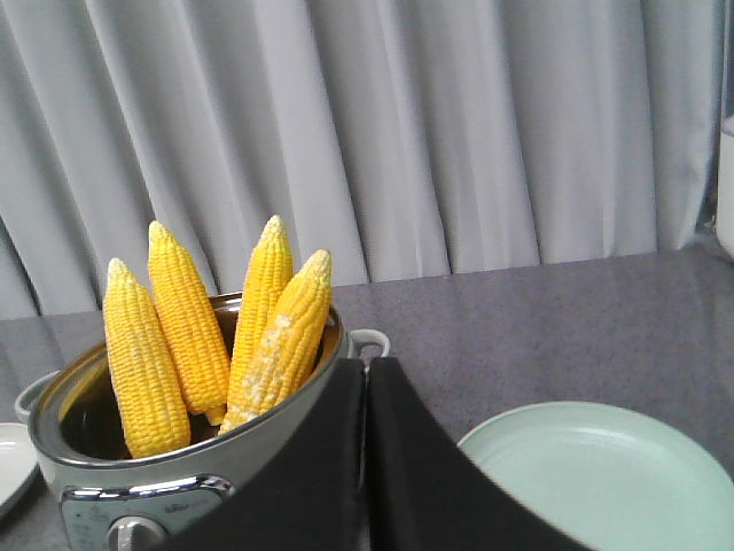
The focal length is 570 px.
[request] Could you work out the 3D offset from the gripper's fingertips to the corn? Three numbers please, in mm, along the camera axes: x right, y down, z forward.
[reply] (-168, 86, 327)
